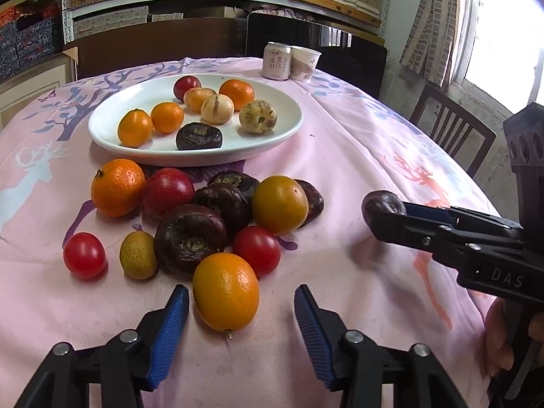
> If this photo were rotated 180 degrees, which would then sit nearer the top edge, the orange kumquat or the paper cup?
the orange kumquat
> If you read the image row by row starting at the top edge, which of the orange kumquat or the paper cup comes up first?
the paper cup
